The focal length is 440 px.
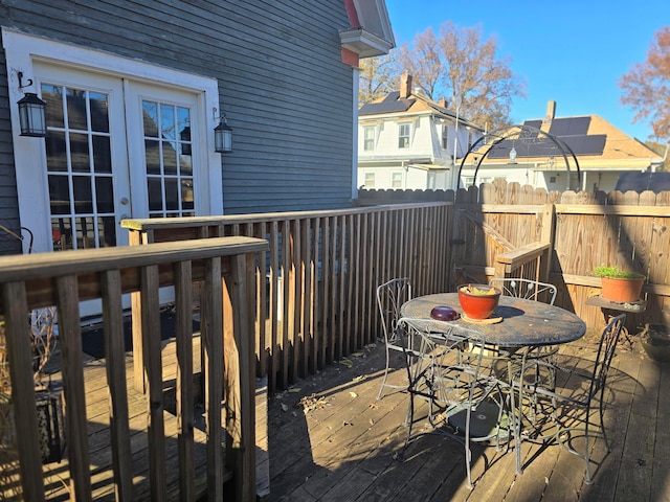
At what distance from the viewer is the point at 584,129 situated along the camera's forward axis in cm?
2169

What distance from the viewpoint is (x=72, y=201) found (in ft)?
11.6

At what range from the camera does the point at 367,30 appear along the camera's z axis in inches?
242

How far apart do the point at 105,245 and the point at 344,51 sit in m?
4.33

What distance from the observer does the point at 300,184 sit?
588 centimetres

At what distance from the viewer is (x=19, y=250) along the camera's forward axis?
10.7 feet

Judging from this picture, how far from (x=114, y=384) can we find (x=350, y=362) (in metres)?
2.62

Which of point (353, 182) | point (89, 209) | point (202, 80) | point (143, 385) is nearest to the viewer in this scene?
point (143, 385)

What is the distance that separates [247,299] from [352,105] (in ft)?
18.1

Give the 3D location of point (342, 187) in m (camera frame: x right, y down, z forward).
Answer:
(0.12, -0.96, 6.66)

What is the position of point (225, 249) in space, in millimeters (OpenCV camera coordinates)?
(-394, -6, 1589)

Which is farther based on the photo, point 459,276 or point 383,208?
point 459,276

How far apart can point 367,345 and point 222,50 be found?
3.38 meters

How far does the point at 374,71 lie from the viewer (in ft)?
79.9

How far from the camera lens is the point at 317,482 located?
2188mm

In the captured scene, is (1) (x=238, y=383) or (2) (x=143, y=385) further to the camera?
(2) (x=143, y=385)

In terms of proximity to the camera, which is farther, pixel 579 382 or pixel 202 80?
pixel 202 80

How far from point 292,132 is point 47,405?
180 inches

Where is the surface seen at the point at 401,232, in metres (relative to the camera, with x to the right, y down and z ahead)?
(0.67, -0.18, 4.43)

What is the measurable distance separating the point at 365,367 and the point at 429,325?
126 centimetres

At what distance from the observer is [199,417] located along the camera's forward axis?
238cm

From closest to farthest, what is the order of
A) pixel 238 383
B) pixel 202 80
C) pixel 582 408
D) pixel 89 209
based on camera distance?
pixel 238 383, pixel 582 408, pixel 89 209, pixel 202 80

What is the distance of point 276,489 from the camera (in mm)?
2129
